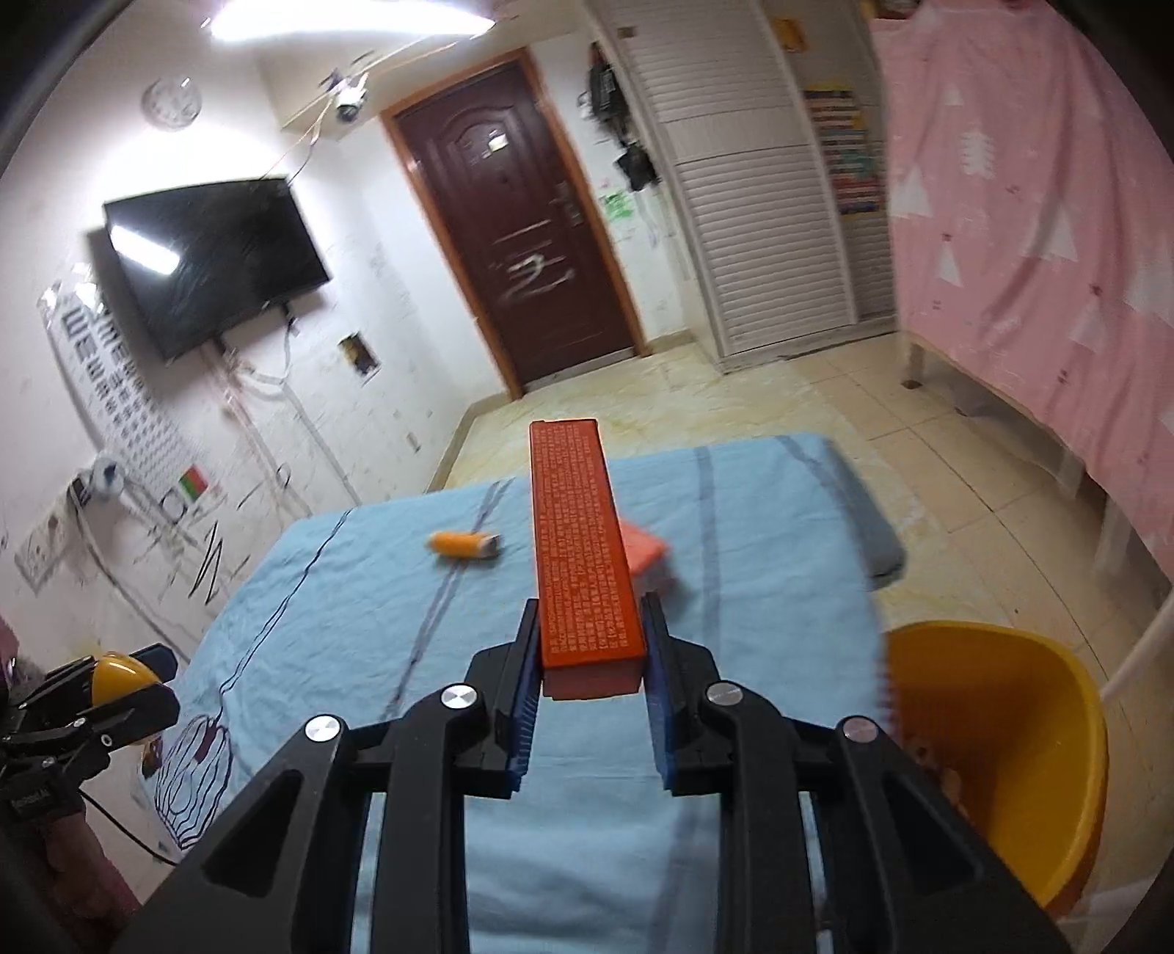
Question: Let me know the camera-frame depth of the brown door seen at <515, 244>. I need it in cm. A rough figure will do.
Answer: Around 221 cm.

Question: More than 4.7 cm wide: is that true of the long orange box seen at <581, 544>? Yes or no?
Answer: no

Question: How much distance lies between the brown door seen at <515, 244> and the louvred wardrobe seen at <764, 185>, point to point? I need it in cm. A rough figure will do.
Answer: Approximately 138 cm.

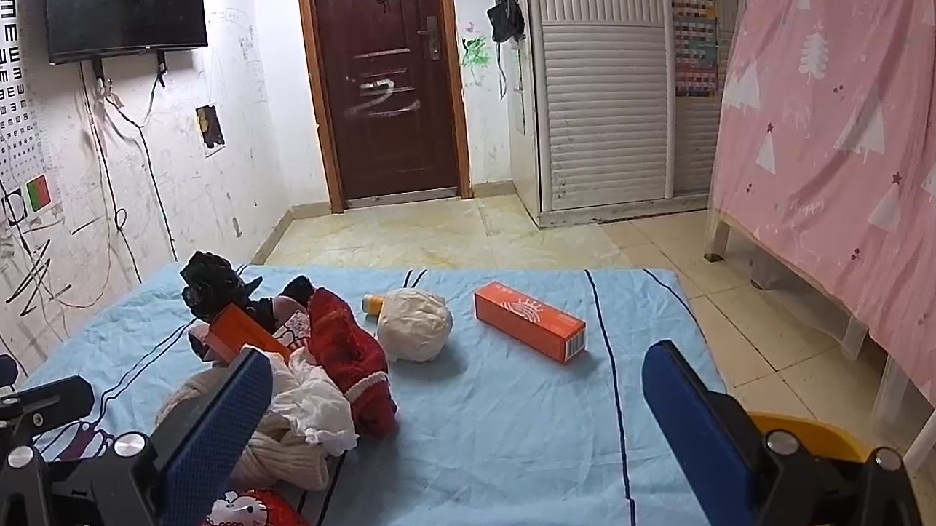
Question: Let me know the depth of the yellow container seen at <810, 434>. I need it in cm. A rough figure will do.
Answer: Around 29 cm.

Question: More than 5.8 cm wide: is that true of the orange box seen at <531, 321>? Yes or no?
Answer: no

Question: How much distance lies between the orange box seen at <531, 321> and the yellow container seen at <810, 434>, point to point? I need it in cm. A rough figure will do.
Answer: Approximately 32 cm.

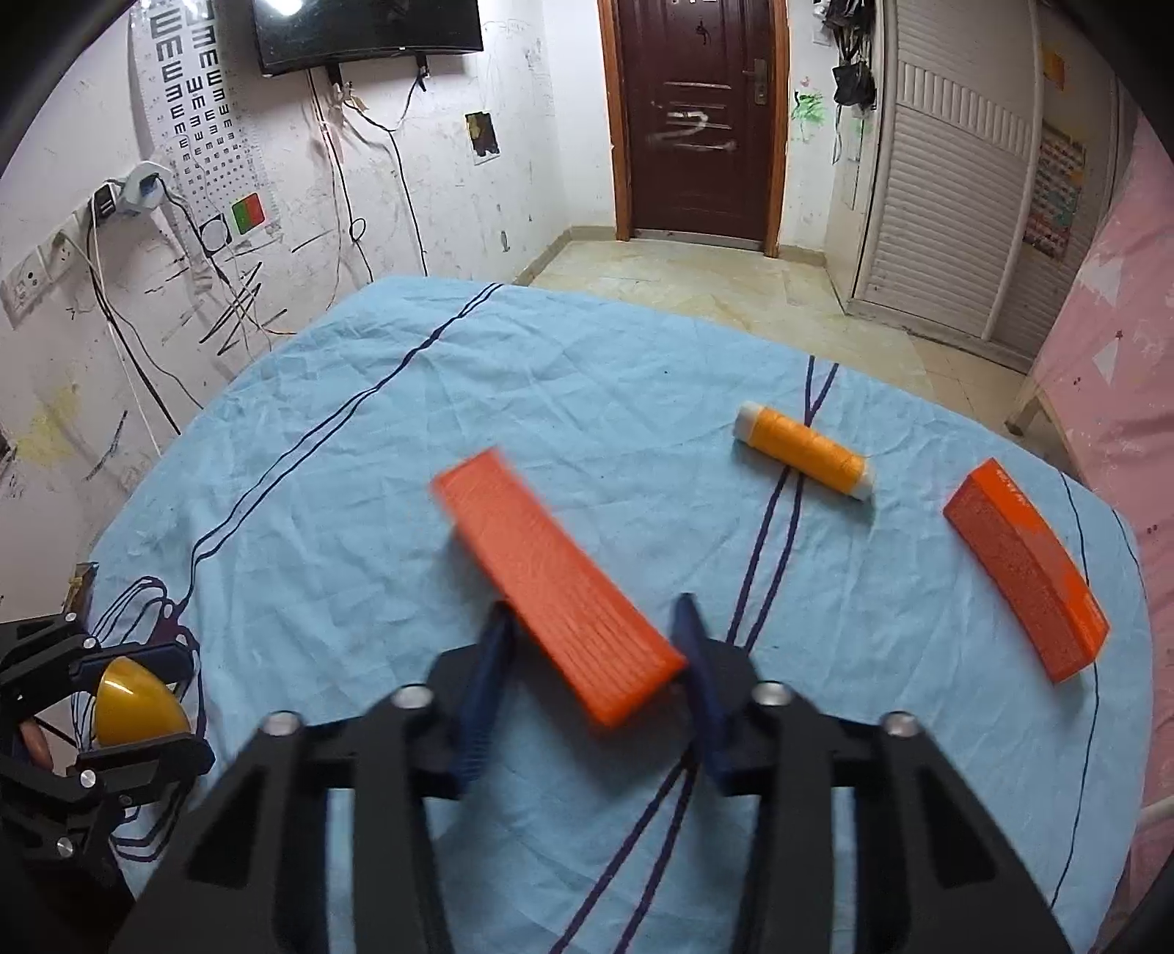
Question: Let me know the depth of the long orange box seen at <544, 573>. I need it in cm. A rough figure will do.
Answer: Around 11 cm.

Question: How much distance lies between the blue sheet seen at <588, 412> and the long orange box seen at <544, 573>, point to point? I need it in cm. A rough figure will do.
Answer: Approximately 9 cm.

